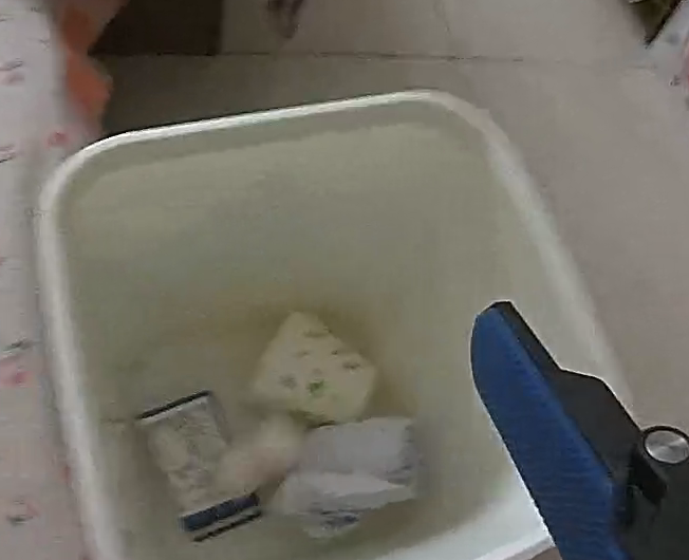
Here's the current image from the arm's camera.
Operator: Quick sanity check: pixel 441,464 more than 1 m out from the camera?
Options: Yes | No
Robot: No
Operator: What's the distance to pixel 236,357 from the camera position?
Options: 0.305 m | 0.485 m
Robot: 0.485 m
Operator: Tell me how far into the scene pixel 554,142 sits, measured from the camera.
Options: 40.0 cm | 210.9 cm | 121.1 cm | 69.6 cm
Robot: 69.6 cm
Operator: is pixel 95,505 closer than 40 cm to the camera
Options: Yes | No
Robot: Yes
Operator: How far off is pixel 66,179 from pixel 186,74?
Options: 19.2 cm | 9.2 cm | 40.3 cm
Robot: 40.3 cm
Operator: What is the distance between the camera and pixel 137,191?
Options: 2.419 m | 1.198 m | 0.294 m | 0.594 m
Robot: 0.294 m
